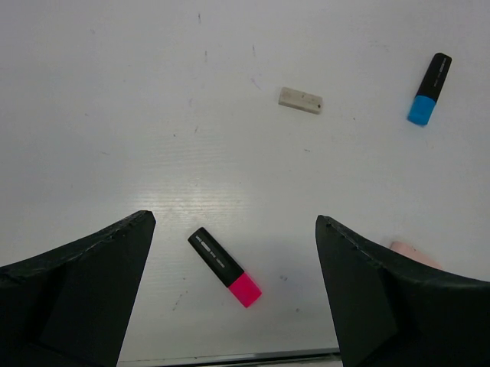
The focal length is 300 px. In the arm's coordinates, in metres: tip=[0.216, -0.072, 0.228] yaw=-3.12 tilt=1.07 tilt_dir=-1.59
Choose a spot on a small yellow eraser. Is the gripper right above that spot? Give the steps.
Small yellow eraser: at (292, 99)
Spot straight below the gripper: (228, 232)
Gap right in the image ~ 0.078 m
Gap up in the image ~ 0.168 m
Image right, in the arm's axes = (cos(yaw), sin(yaw)) = (cos(-3.12), sin(-3.12)) = (-1.000, -0.022)
Image up, in the arm's axes = (-sin(yaw), cos(yaw)) = (0.022, -1.000)
Move = gap right * image right + gap up * image up = 0.078 * (-1.000, -0.022) + 0.168 * (0.022, -1.000) = (-0.074, -0.170) m
Target = tip + move = (0.216, -0.072) + (-0.074, -0.170) = (0.142, -0.242) m
Distance to move = sqrt((-0.074)**2 + (-0.170)**2) = 0.185 m
Lined up (within 0.02 m)? 0.185 >= 0.02, so no
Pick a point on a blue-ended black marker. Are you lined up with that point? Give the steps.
Blue-ended black marker: at (431, 87)
Spot straight below the gripper: (228, 232)
Gap right in the image ~ 0.260 m
Gap up in the image ~ 0.186 m
Image right, in the arm's axes = (cos(yaw), sin(yaw)) = (cos(-3.12), sin(-3.12)) = (-1.000, -0.022)
Image up, in the arm's axes = (-sin(yaw), cos(yaw)) = (0.022, -1.000)
Move = gap right * image right + gap up * image up = 0.260 * (-1.000, -0.022) + 0.186 * (0.022, -1.000) = (-0.256, -0.192) m
Target = tip + move = (0.216, -0.072) + (-0.256, -0.192) = (-0.040, -0.264) m
Distance to move = sqrt((-0.256)**2 + (-0.192)**2) = 0.320 m
Lined up (within 0.02 m)? 0.320 >= 0.02, so no
